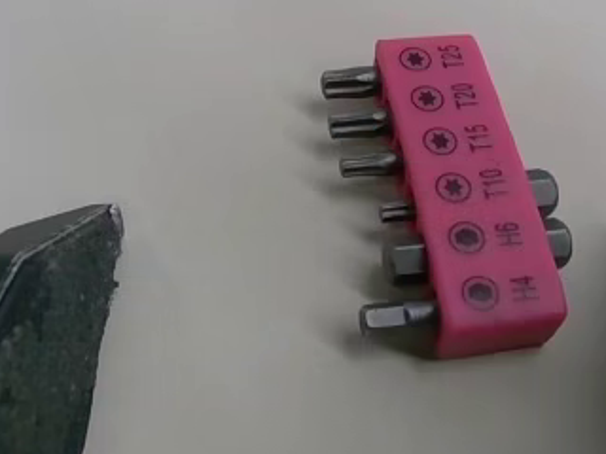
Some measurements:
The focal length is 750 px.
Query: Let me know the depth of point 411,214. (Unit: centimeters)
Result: about 9.7cm
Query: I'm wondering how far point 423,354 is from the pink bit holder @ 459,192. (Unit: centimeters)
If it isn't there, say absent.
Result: about 2.1cm
